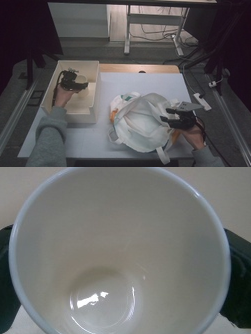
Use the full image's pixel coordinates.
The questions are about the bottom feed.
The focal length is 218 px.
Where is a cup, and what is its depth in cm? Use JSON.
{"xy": [119, 260], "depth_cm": 14.0}
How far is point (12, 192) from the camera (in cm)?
16.2
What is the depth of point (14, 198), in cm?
16.7
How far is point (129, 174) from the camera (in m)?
0.10
